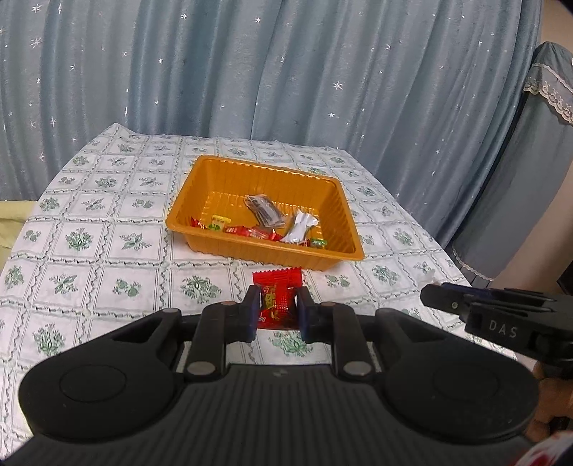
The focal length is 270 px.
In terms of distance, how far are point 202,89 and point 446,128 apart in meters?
1.069

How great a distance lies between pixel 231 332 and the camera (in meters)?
0.091

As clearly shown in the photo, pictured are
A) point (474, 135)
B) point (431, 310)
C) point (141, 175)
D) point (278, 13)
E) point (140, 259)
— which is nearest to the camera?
point (140, 259)

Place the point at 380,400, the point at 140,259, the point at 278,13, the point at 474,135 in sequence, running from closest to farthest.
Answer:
the point at 380,400 → the point at 140,259 → the point at 278,13 → the point at 474,135

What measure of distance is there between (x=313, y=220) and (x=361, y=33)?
64.3 cm

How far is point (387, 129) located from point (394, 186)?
0.244 metres

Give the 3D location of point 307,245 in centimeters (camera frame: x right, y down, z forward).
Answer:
(4.4, 2.9, 42.0)

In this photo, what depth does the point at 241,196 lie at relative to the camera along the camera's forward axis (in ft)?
1.672

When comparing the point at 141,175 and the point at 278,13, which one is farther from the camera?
the point at 278,13

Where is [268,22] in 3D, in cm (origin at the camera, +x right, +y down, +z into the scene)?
(-2.9, -55.1, 56.7)

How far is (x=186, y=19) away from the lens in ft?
1.762

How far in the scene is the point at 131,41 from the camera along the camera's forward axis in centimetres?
51.6

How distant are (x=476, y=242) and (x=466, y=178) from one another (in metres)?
0.343

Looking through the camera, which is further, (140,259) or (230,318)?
(140,259)

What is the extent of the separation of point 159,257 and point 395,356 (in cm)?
35.7

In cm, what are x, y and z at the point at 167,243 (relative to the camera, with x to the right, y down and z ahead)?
(-17.0, 2.5, 38.1)

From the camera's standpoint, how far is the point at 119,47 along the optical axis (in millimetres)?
514

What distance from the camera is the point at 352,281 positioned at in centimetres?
40.5

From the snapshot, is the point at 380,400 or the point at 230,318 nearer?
the point at 380,400

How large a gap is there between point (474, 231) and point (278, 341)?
4.331ft

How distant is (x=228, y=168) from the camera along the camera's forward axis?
484 mm

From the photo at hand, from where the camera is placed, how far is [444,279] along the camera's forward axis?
1.477 feet

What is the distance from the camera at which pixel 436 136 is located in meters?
1.035
